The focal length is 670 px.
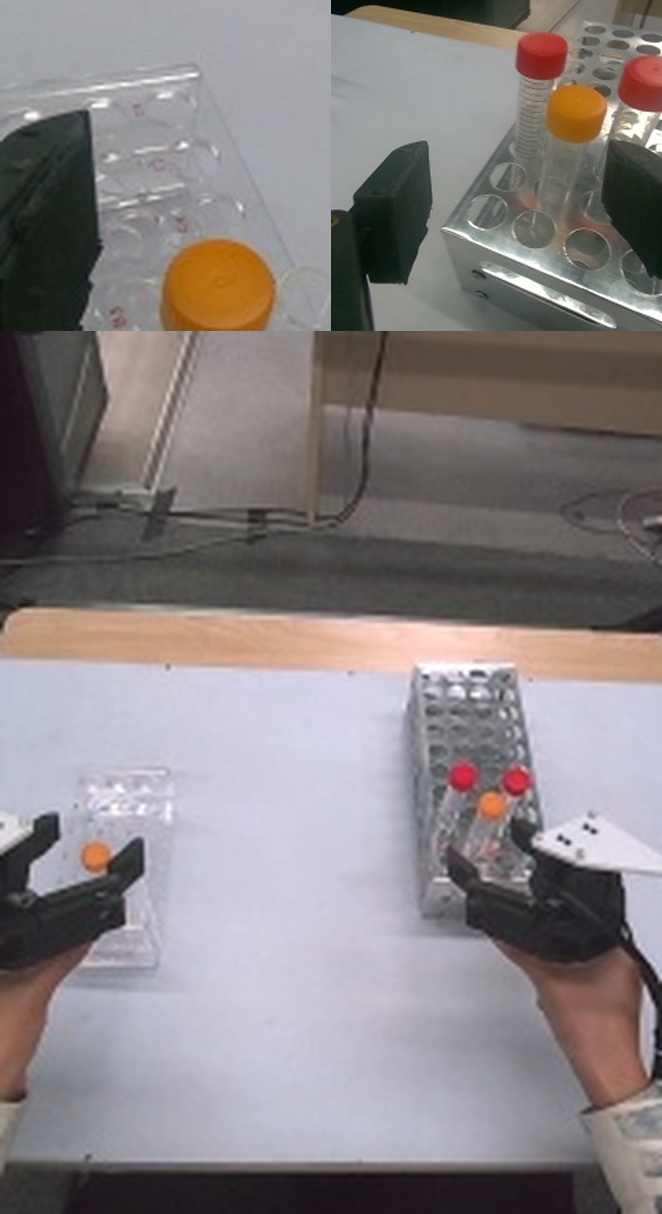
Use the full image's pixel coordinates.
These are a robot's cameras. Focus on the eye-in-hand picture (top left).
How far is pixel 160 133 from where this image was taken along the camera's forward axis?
21.9cm

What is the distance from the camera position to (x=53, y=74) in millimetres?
337

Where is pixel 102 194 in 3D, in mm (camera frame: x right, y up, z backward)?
(-18, -8, -201)

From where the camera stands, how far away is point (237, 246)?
0.127m

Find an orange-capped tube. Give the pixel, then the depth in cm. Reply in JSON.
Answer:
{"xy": [212, 308], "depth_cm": 11.9}

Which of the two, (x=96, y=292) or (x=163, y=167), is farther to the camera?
(x=163, y=167)

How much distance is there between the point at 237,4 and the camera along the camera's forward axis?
0.388 meters

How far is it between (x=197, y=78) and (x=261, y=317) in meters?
0.131

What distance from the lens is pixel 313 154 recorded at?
310 millimetres

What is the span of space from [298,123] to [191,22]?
0.308 feet

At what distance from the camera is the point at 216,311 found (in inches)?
4.67

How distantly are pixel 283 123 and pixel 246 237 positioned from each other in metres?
0.140

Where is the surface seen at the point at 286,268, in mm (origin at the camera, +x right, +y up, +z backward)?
(35, -29, -188)

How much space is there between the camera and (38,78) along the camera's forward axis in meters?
0.336

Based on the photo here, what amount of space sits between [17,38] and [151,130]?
0.162m

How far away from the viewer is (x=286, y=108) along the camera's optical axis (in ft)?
1.086
